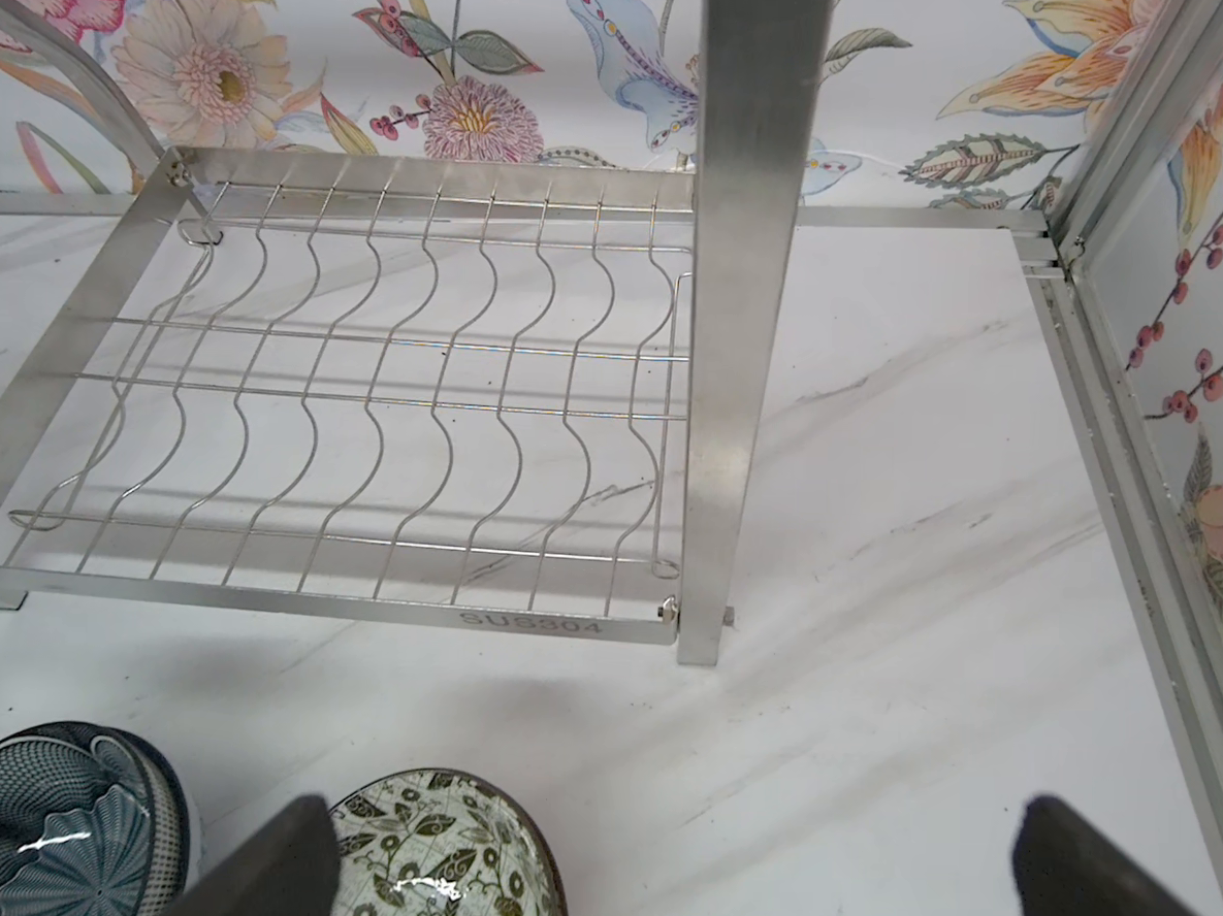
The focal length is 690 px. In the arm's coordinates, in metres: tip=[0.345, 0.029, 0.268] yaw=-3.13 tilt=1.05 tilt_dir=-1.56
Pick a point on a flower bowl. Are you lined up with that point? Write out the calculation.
Flower bowl: pixel (45, 851)
Spot straight below the gripper: (665, 897)
Error right in the image ≈ -0.265 m
Error up in the image ≈ 0.017 m
Image right, in the arm's axes = (cos(yaw), sin(yaw)) = (cos(-3.13), sin(-3.13)) = (-1.000, -0.012)
Image up, in the arm's axes = (-sin(yaw), cos(yaw)) = (0.012, -1.000)
Move = error right × image right + error up × image up = -0.265 × (-1.000, -0.012) + 0.017 × (0.012, -1.000) = (0.265, -0.014) m
Goal = tip + move = (0.345, 0.029) + (0.265, -0.014) = (0.610, 0.015) m
Distance to move = √(0.265² + (-0.014)²) = 0.265 m
Lined up (within 0.02 m)? 0.265 ≥ 0.02, so no
